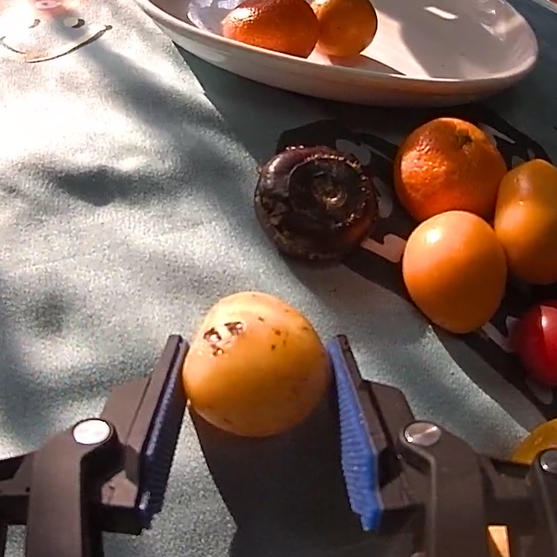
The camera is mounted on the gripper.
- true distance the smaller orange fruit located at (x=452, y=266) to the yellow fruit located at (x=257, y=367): 69 millimetres.
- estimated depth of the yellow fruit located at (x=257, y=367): 97 millimetres.
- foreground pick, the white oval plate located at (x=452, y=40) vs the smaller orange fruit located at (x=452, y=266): The smaller orange fruit.
